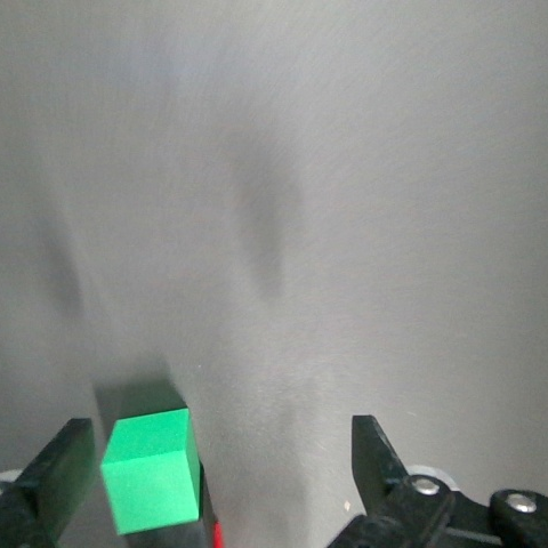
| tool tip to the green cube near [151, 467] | 1.8 in |
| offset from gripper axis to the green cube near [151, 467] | left by 1.3 in, then down by 0.8 in |
